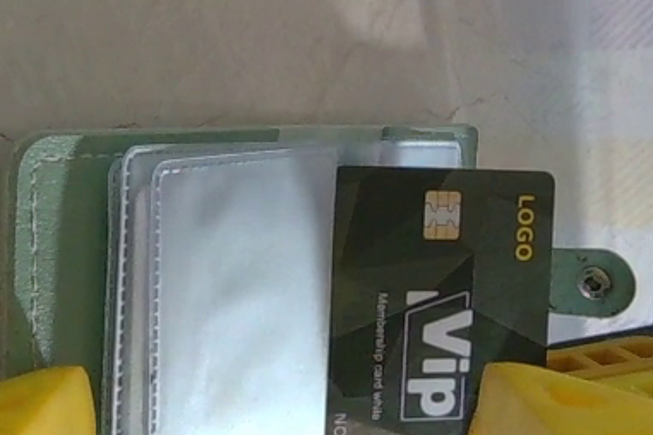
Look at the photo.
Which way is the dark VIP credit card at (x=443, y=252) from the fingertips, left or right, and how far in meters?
right by 0.036 meters
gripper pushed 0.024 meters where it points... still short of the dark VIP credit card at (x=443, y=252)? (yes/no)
yes
